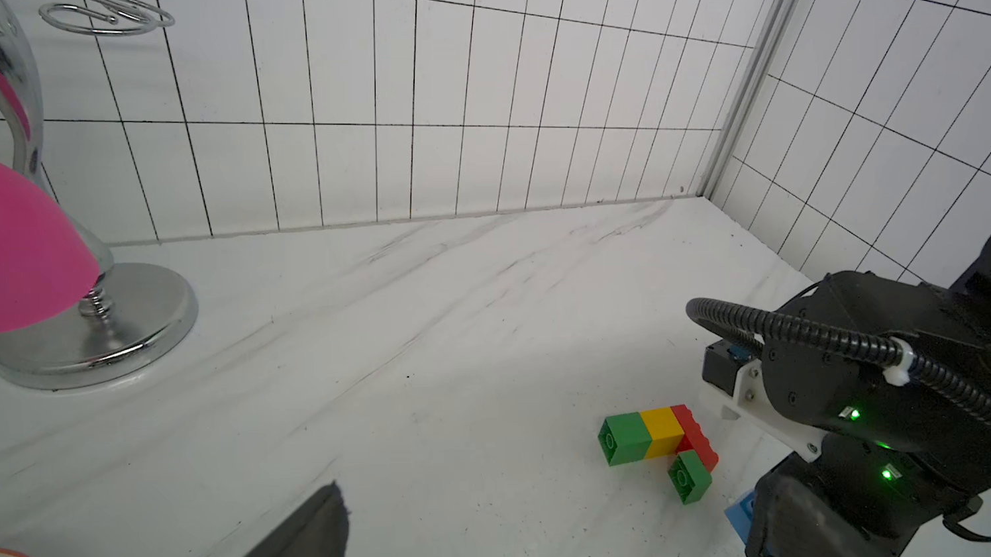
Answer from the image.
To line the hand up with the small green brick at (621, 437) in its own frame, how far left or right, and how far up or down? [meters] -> 0.078 right, 0.254 down
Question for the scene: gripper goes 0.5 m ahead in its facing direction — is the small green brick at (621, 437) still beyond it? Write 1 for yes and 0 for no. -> 0
